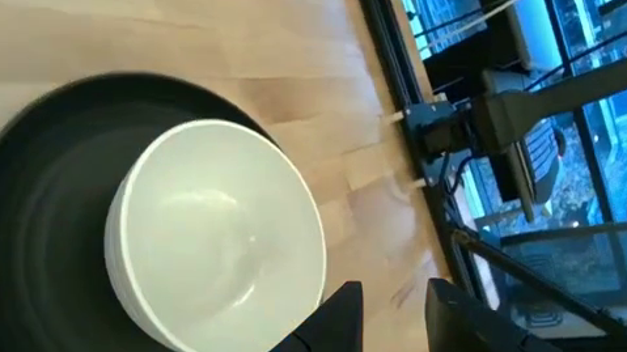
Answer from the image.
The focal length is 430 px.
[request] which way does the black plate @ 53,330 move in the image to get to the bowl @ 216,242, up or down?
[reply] up
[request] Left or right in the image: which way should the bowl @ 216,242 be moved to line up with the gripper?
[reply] right
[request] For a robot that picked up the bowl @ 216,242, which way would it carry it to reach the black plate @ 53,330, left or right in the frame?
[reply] left
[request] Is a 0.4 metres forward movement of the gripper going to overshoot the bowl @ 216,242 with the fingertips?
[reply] Yes.
